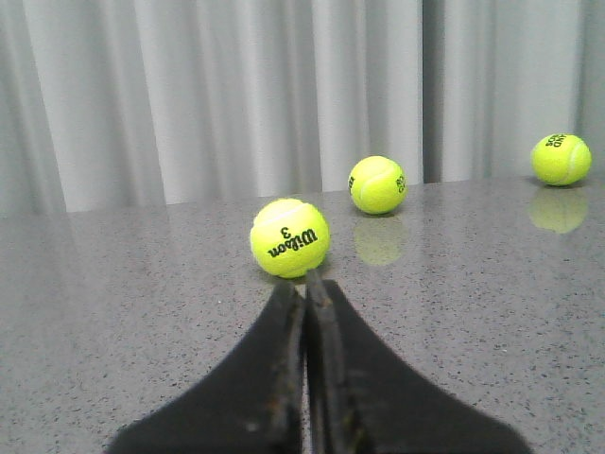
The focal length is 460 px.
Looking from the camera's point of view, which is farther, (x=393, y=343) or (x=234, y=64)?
(x=234, y=64)

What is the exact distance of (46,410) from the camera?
266 mm

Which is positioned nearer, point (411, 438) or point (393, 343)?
point (411, 438)

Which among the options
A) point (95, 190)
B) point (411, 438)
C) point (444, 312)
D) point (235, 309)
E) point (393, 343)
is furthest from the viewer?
point (95, 190)

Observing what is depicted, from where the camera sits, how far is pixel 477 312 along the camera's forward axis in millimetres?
325

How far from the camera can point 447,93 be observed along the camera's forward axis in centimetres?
64.6

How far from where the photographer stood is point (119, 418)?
253 mm

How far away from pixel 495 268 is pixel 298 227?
16.8cm

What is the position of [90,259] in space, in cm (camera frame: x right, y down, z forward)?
(-22.4, 5.6, 49.0)

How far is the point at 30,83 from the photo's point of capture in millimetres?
633

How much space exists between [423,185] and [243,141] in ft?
0.867

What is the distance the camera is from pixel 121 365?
0.301 metres

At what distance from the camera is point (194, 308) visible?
36.5cm

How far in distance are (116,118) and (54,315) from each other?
35.8cm

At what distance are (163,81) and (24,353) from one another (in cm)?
40.3

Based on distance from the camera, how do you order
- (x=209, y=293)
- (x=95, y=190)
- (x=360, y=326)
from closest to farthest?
(x=360, y=326) < (x=209, y=293) < (x=95, y=190)

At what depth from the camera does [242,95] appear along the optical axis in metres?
0.637

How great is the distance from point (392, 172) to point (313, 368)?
44.3 cm

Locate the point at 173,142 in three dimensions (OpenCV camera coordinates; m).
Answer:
(-0.182, -0.089, 0.651)

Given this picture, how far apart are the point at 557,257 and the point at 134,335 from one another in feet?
1.136

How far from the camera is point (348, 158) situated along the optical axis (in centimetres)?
66.6

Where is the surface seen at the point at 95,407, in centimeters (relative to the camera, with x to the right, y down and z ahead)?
(-11.8, 11.4, 26.5)

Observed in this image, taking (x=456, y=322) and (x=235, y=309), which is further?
(x=235, y=309)
